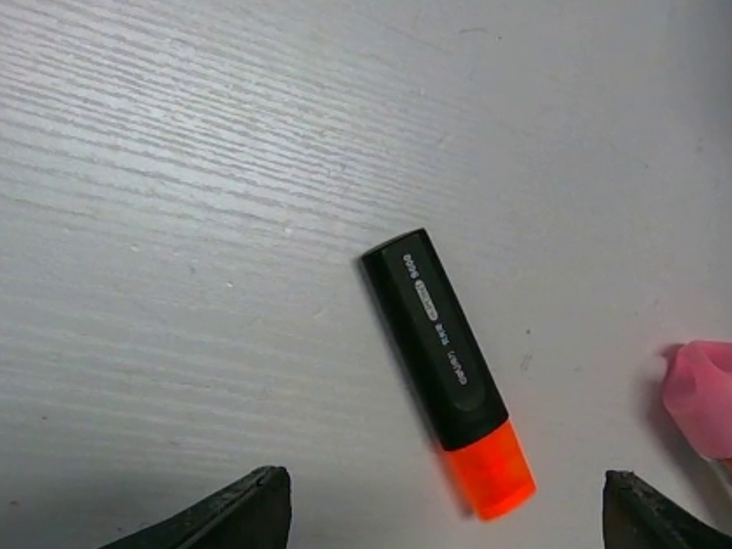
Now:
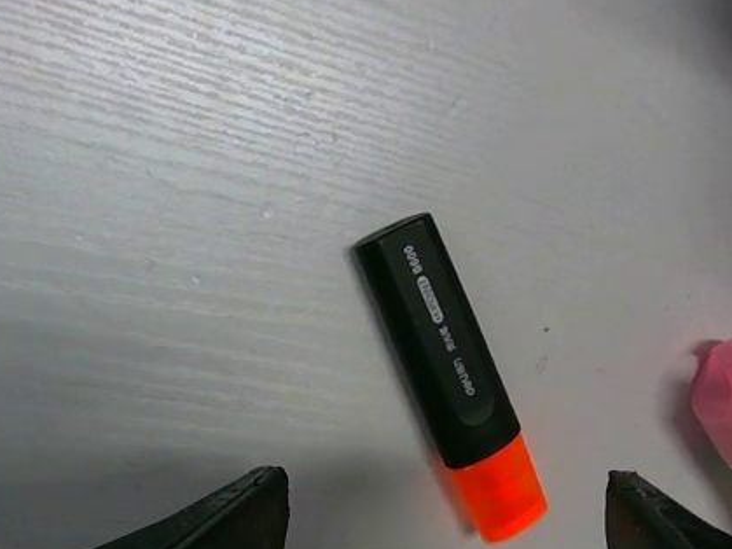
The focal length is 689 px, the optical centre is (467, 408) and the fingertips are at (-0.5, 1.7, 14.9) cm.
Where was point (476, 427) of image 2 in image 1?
[469, 412]
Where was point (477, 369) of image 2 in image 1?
[469, 362]
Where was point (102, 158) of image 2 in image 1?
[155, 183]
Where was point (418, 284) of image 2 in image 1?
[415, 287]
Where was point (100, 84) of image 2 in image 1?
[155, 125]
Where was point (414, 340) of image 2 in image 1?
[413, 335]
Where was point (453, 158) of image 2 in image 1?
[443, 184]
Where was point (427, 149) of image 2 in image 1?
[421, 177]
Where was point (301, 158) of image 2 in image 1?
[316, 184]
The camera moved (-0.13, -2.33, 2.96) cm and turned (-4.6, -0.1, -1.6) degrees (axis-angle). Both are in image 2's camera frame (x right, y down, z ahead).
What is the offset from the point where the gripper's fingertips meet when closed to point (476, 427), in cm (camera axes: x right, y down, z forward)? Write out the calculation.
Match in image 1: (469, 412)
Lens distortion: small
With the camera's turn undone = (469, 412) rotated by (4.6, 0.1, 1.6) degrees = (471, 357)
Disparity in y = 357 − 427 = -70 px
Pixels from centre = 357 − 408 = -51 px
Depth = (focal length × move down − pixels from centre × move ahead) / disparity = (689 × (-2.33) − (-51) × 2.96) / (-70) = (-1605.37 − (-150.96)) / (-70) = -1454.41 / (-70) = 20.8 cm
Right of the camera = (x − centre x) × depth / focal length = (476 − 467) × 20.8 / 689 = 0.3 cm
Down from the camera = (y − centre y) × depth / focal length = (427 − 408) × 20.8 / 689 = 0.6 cm
Offset = (right, down, depth) − fingertips = (0.3, 0.6, 20.8) − (-0.5, 1.7, 14.9) = (0.8, -1.1, 5.9) cm
Between the fingers? no
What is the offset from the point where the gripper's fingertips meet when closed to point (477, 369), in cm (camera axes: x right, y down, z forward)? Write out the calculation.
Match in image 1: (469, 362)
Lens distortion: small
With the camera's turn undone = (469, 362) rotated by (4.6, 0.1, 1.6) degrees = (472, 306)
Disparity in y = 306 − 369 = -63 px
Pixels from centre = 306 − 408 = -102 px
Depth = (focal length × move down − pixels from centre × move ahead) / disparity = (689 × (-2.33) − (-102) × 2.96) / (-63) = (-1605.37 − (-301.92)) / (-63) = -1303.45 / (-63) = 20.7 cm
Right of the camera = (x − centre x) × depth / focal length = (477 − 467) × 20.7 / 689 = 0.3 cm
Down from the camera = (y − centre y) × depth / focal length = (369 − 408) × 20.7 / 689 = -1.2 cm
Offset = (right, down, depth) − fingertips = (0.3, -1.2, 20.7) − (-0.5, 1.7, 14.9) = (0.8, -2.9, 5.8) cm
Between the fingers? no
